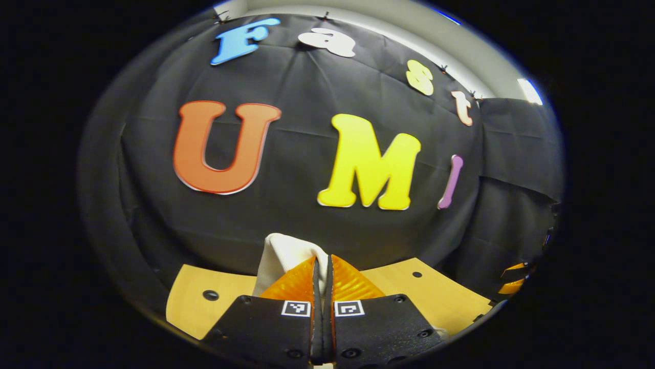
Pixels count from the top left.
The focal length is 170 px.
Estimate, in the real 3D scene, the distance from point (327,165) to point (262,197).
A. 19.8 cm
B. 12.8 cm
A. 19.8 cm
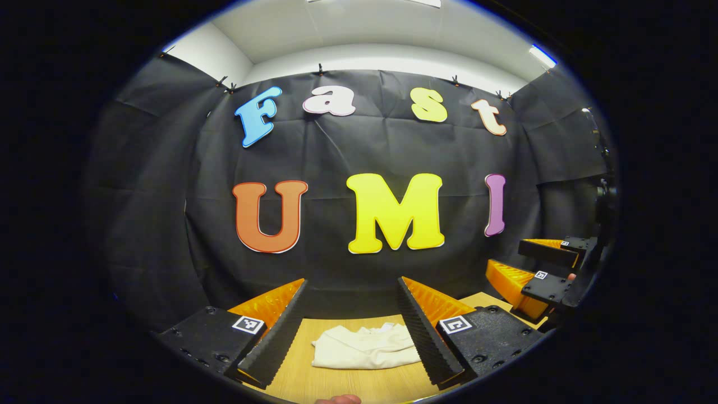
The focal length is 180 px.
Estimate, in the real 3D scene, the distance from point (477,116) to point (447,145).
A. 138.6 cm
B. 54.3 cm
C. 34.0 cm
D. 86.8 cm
C. 34.0 cm
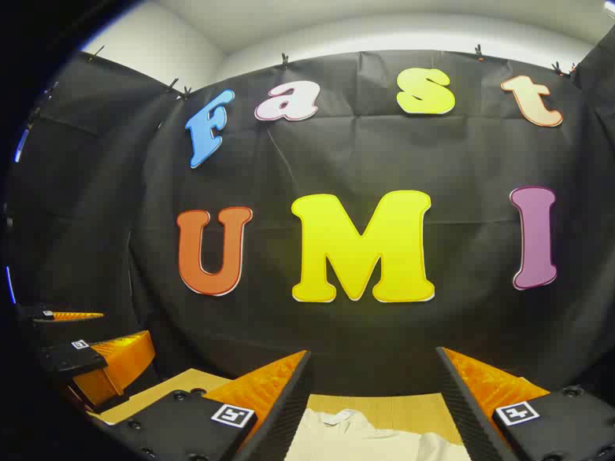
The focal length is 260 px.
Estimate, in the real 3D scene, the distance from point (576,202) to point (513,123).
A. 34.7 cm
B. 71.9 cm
A. 34.7 cm
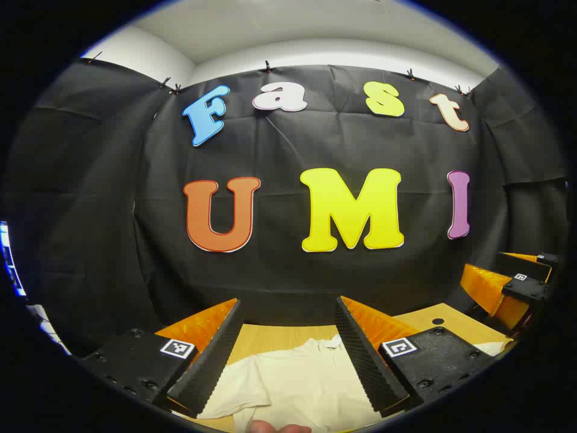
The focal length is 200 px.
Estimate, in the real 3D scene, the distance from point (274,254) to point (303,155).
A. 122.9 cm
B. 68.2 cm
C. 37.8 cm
C. 37.8 cm
